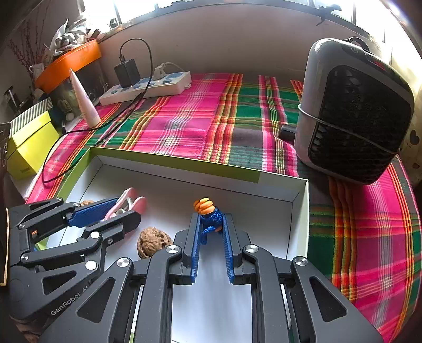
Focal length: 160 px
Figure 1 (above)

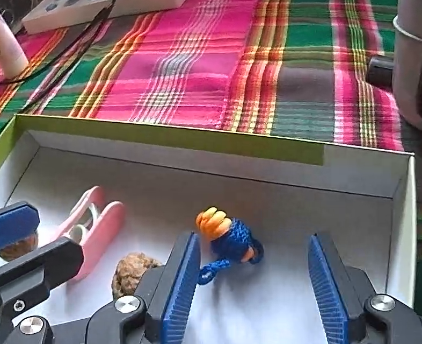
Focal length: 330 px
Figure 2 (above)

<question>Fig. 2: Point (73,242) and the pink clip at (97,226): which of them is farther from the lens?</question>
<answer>the pink clip at (97,226)</answer>
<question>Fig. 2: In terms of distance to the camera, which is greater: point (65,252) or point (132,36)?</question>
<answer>point (132,36)</answer>
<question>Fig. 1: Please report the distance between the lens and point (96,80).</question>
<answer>about 15.1 inches</answer>
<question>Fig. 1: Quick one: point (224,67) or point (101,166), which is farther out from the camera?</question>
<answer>point (224,67)</answer>
